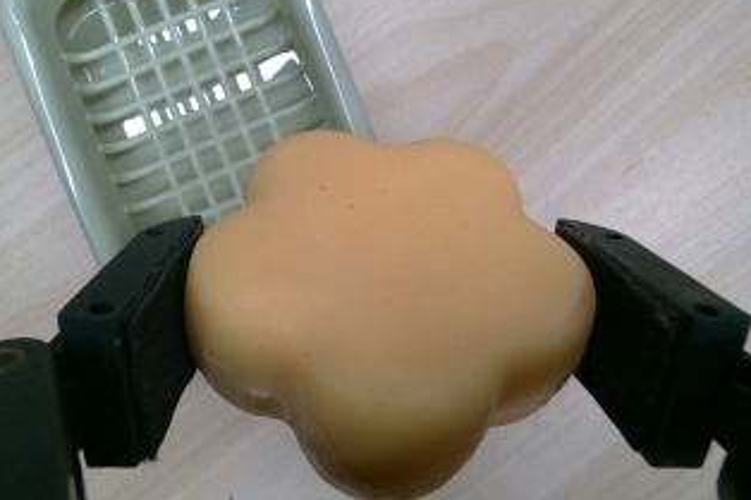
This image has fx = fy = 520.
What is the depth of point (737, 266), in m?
0.180
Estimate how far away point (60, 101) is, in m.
0.155
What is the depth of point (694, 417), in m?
0.073
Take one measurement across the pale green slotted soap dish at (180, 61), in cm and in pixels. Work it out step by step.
True size ≈ 8.9 cm
Opposite edges: (39, 123), (321, 10)
Size in the image = sqrt((321 - 39)^2 + (123 - 10)^2) = 304 px
